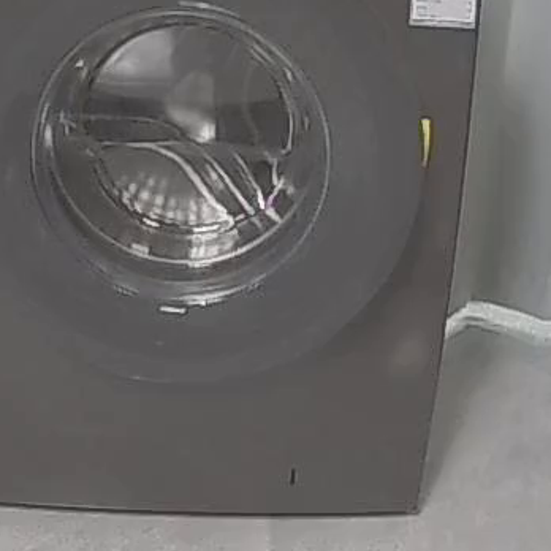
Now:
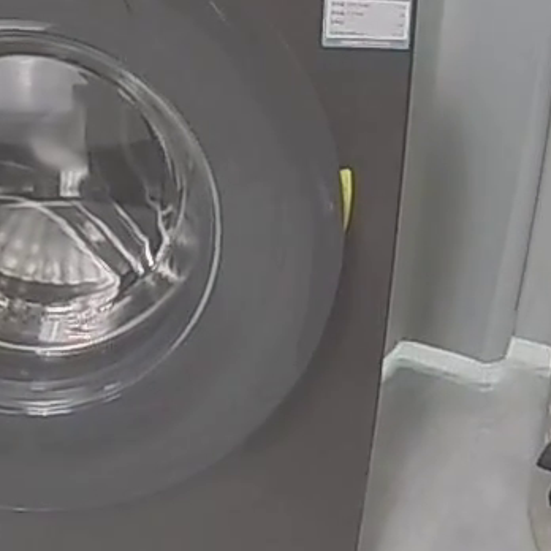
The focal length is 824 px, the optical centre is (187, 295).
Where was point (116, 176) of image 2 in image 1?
[236, 131]
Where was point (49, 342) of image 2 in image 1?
[184, 256]
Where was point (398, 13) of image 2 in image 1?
[467, 1]
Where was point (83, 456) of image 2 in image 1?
[206, 353]
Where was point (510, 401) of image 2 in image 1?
out of view
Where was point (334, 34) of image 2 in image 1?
[419, 16]
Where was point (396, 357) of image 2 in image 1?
[466, 313]
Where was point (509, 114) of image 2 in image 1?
out of view
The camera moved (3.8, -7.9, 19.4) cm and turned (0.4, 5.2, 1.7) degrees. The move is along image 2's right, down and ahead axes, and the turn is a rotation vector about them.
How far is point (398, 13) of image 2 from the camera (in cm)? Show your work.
Same point in image 1: (467, 1)
Lens distortion: too large to triangulate
Depth ≈ 57.0 cm
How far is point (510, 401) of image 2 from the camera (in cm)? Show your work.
Same point in image 1: out of view, so can't triangulate
Depth ≈ 127.4 cm
